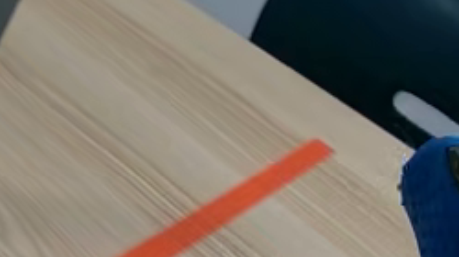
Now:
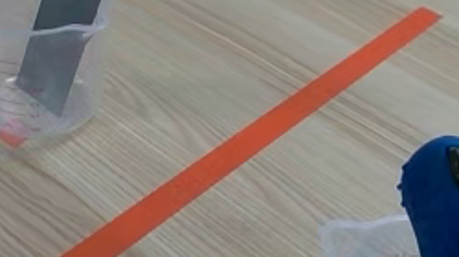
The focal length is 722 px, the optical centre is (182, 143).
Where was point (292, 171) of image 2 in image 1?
out of view
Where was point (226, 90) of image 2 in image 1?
[99, 215]
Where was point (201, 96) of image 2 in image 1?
[70, 219]
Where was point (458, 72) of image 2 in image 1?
[343, 216]
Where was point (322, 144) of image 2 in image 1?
out of view
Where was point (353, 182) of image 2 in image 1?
out of view
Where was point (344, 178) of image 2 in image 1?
out of view
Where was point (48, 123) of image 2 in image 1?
out of view
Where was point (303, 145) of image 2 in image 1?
out of view
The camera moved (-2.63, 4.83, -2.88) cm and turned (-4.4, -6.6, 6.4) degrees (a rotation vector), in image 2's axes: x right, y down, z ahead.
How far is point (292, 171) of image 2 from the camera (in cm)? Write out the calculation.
In image 1: out of view, so can't triangulate
Estimated depth: about 43.4 cm
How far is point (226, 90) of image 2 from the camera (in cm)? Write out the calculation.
In image 1: (99, 215)
Lens distortion: small
Without the rotation = (99, 215) rotated by (4.4, 6.6, -6.4) degrees = (188, 163)
Disparity in y = 163 - 90 = 73 px
Pixels from centre = 163 - 143 = 20 px
Depth = (focal length * move down - pixels from centre * move ahead) / disparity = (722 * 4.83 - 20 * (-2.88)) / 73 = (3487.26 - (-57.6)) / 73 = 3544.86 / 73 = 48.6 cm
